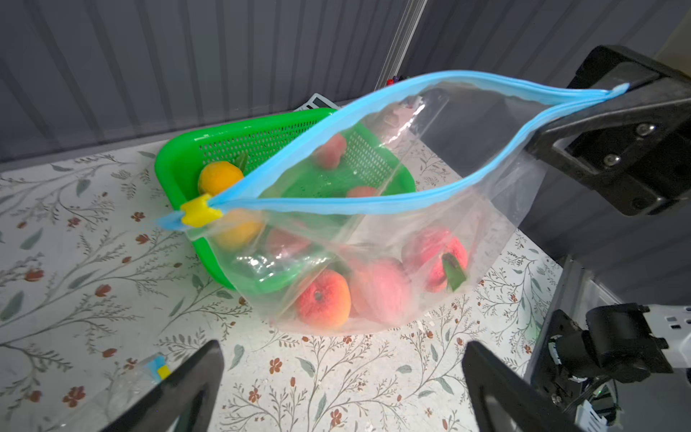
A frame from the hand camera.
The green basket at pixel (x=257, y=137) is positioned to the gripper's left.
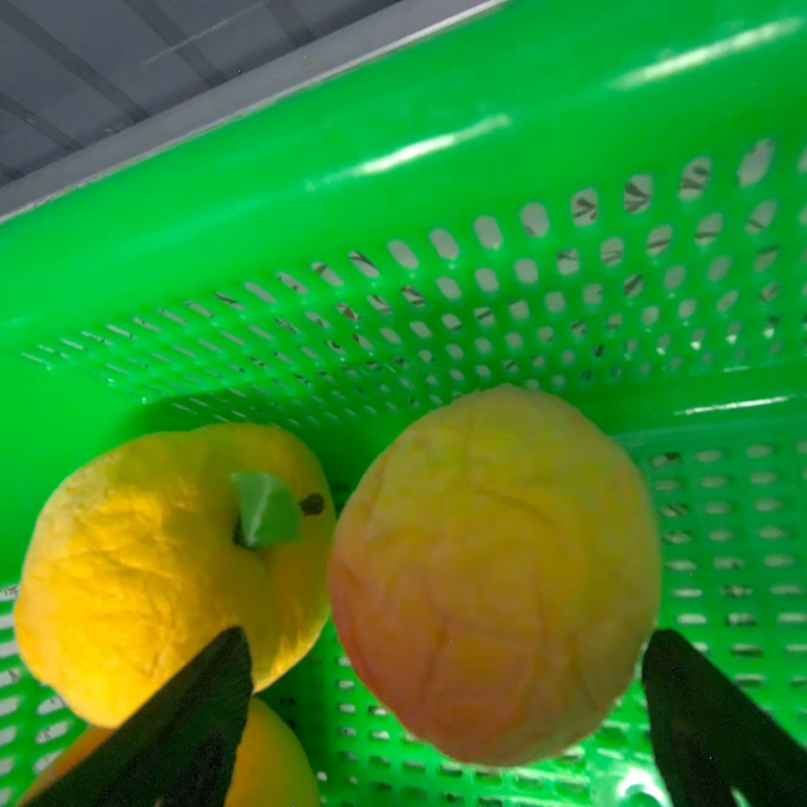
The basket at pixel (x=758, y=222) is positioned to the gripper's right.
